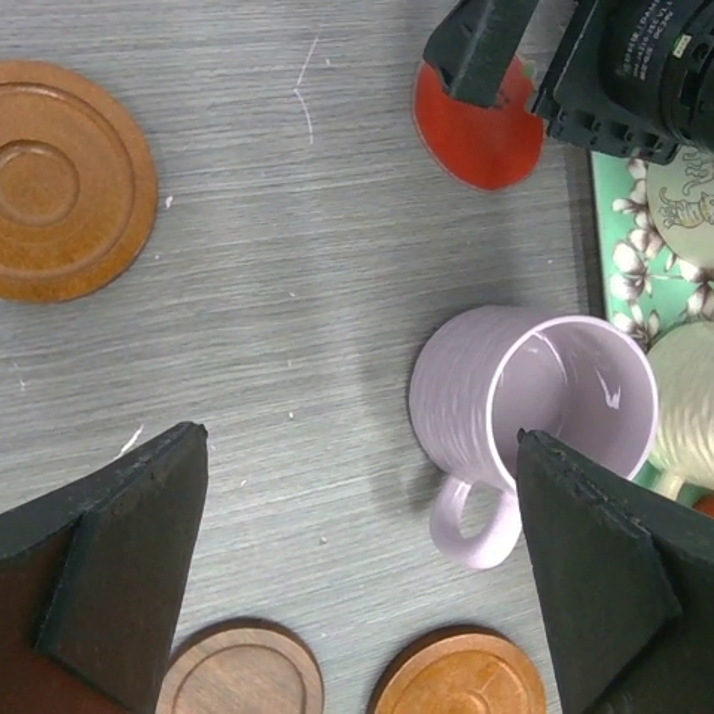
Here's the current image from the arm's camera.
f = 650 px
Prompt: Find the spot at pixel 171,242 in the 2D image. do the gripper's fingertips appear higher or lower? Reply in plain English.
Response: The gripper's fingertips are lower in the 2D image.

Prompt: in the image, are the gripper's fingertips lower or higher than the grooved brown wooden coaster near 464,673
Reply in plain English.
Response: In the image, the gripper's fingertips appear higher than the grooved brown wooden coaster near 464,673.

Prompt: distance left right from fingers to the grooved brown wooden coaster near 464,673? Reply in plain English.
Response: The left/right gap between the gripper fingers and the grooved brown wooden coaster near 464,673 measures 0.057 m to the right.

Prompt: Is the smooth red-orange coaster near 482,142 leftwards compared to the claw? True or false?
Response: false

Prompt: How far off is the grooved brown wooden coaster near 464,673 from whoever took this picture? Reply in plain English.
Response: The depth of the grooved brown wooden coaster near 464,673 is 0.367 m.

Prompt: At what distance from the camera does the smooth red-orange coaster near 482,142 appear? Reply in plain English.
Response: From the viewpoint of this photo, the smooth red-orange coaster near 482,142 is 0.363 m away.

